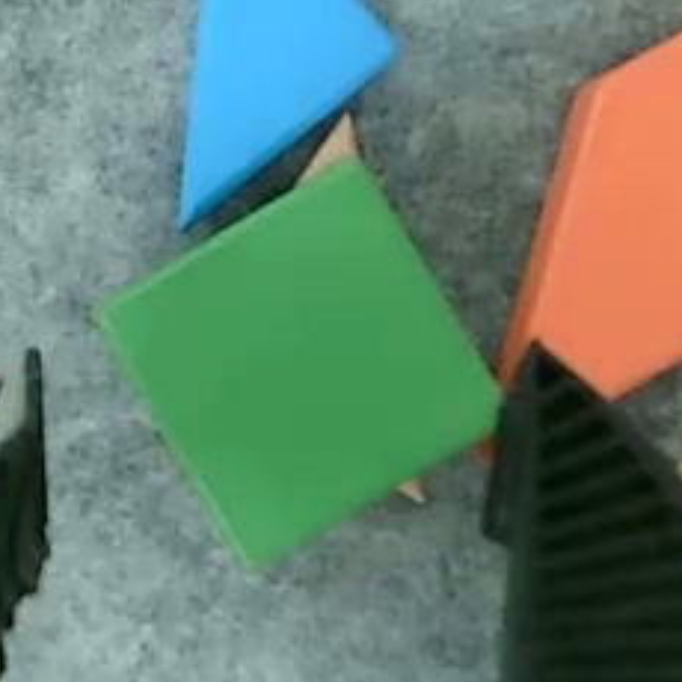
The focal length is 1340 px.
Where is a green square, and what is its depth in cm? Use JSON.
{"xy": [306, 369], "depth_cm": 13.9}
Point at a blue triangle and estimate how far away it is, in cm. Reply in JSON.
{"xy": [289, 37], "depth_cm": 14.6}
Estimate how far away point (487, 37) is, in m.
0.16
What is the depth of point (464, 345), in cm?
14.0
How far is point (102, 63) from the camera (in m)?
0.15
